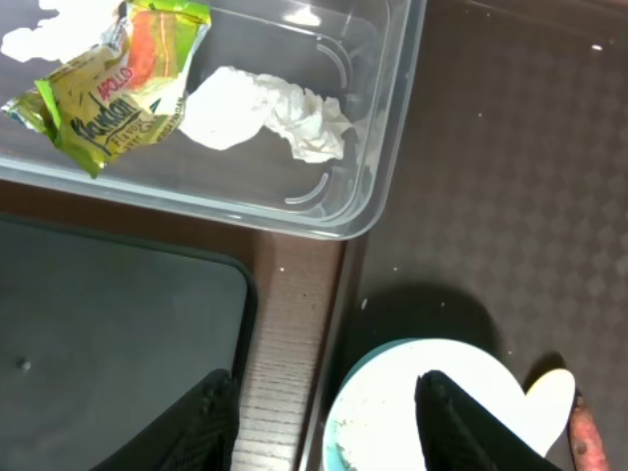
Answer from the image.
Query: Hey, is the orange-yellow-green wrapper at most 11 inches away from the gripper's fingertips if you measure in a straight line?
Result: Yep.
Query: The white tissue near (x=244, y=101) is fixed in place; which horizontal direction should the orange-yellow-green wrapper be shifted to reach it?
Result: Right.
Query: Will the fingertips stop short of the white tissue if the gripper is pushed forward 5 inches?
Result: Yep.
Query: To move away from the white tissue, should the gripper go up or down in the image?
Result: Down.
